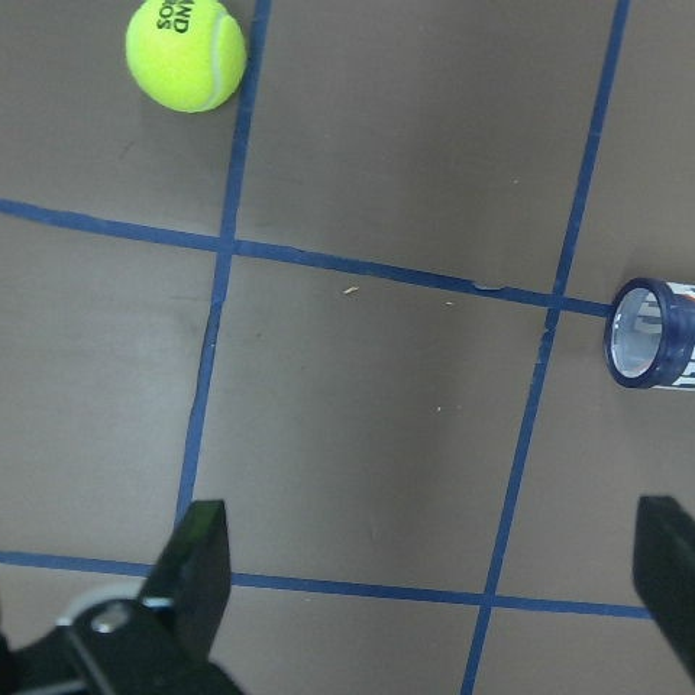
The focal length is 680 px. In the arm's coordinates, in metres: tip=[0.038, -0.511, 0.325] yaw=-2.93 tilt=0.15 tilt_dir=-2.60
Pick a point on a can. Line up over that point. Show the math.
Can: at (675, 333)
Where the gripper would land: (343, 330)
Offset right in the picture ≈ 0.210 m
Offset up in the picture ≈ -0.001 m
Picture right, in the arm's axes = (cos(yaw), sin(yaw)) = (cos(-2.93), sin(-2.93)) = (-0.978, -0.210)
Picture up, in the arm's axes = (-sin(yaw), cos(yaw)) = (0.210, -0.978)
Move = offset right * picture right + offset up * picture up = 0.210 * (-0.978, -0.210) + (-0.001) * (0.210, -0.978) = (-0.206, -0.043) m
New position = tip + move = (0.038, -0.511) + (-0.206, -0.043) = (-0.168, -0.554) m
Distance to move = sqrt((-0.206)^2 + (-0.043)^2) = 0.210 m
Lined up before moving (within 0.02 m)? 0.210 >= 0.02, so no
